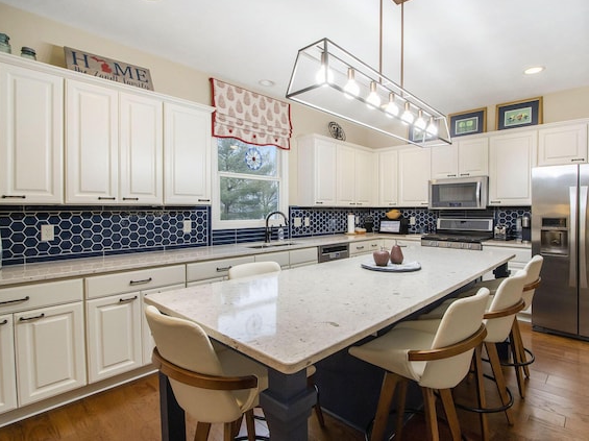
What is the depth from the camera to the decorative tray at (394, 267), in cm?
209.2
